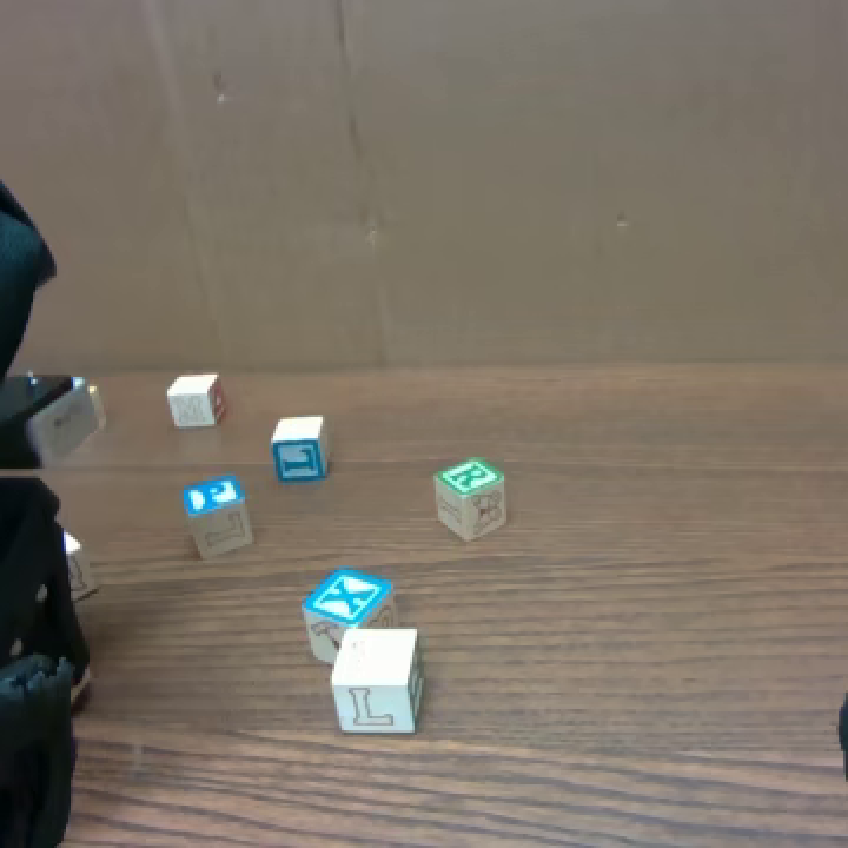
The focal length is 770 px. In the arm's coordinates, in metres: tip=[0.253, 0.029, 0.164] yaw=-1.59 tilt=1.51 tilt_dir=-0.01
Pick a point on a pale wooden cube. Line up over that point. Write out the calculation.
Pale wooden cube: at (378, 670)
Going straight down, the gripper lands: below the image
Offset right in the image ≈ -0.051 m
Offset up in the image ≈ 0.150 m
Image right, in the arm's axes = (cos(yaw), sin(yaw)) = (cos(-1.59), sin(-1.59)) = (-0.019, -1.000)
Image up, in the arm's axes = (-sin(yaw), cos(yaw)) = (1.000, -0.019)
Move = offset right × image right + offset up × image up = -0.051 × (-0.019, -1.000) + 0.150 × (1.000, -0.019) = (0.151, 0.048) m
New position = tip + move = (0.253, 0.029) + (0.151, 0.048) = (0.404, 0.077) m
Distance to move = √(0.151² + 0.048²) = 0.158 m
Lined up before moving (within 0.02 m)? 0.158 ≥ 0.02, so no
